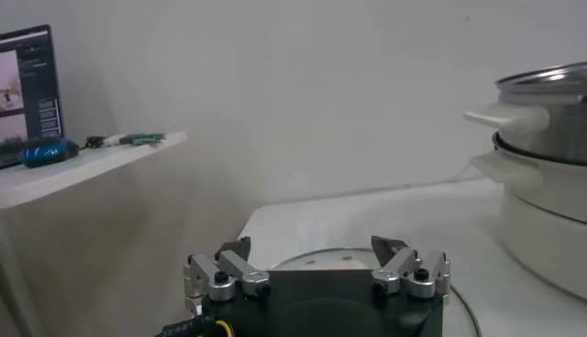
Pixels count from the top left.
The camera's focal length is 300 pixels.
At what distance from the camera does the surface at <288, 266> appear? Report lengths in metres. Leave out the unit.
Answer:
0.448
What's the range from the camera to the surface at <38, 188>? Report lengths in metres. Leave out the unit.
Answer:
0.297
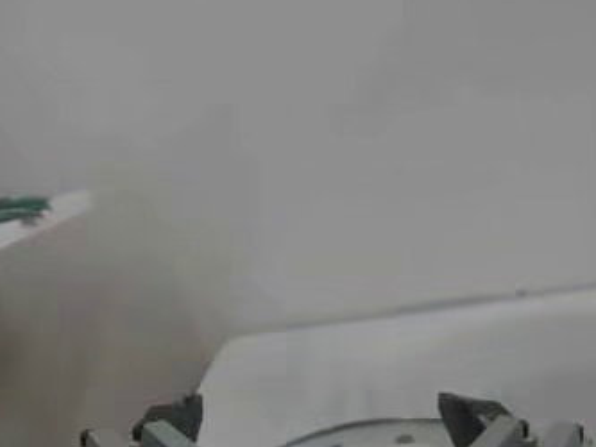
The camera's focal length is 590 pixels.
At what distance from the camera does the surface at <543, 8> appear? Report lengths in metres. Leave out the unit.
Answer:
0.605
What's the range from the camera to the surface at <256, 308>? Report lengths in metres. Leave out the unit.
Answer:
0.714
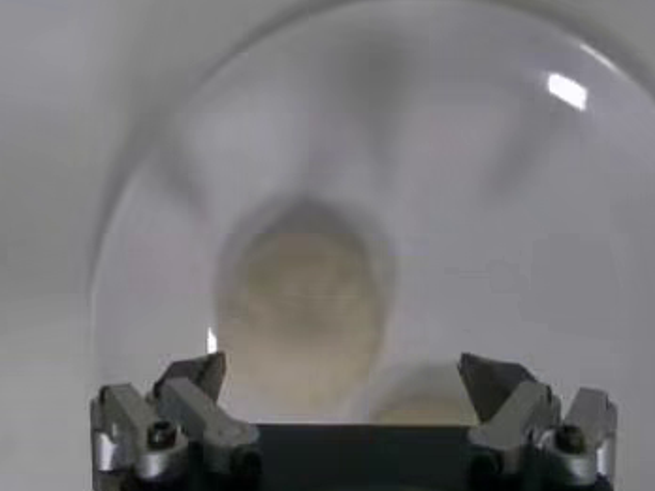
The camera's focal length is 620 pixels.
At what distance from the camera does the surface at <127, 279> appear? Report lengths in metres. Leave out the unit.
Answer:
0.285
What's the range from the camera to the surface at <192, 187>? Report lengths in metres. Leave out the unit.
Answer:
0.286
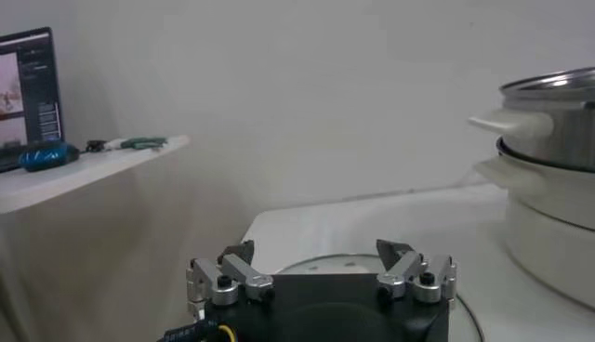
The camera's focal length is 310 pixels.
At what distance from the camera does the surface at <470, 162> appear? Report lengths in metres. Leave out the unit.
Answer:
0.643
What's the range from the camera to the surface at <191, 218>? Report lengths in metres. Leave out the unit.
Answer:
0.762
